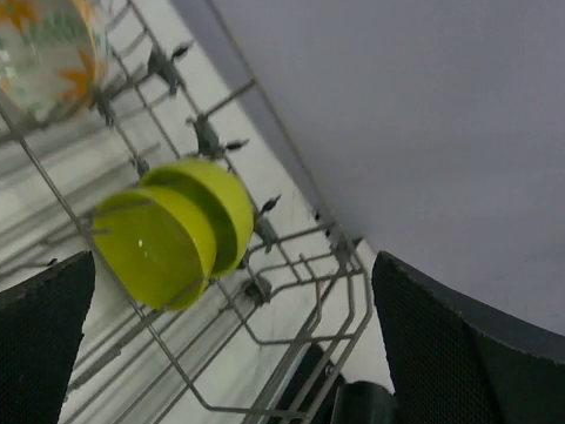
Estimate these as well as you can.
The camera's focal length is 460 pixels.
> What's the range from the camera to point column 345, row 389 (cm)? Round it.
About 45 centimetres.
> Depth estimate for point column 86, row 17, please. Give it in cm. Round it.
About 35 centimetres.
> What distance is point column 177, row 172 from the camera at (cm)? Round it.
About 38 centimetres.
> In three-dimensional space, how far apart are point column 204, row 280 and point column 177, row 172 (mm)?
About 94 millimetres.
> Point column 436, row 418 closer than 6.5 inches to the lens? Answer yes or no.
Yes.
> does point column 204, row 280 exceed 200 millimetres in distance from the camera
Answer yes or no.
Yes.
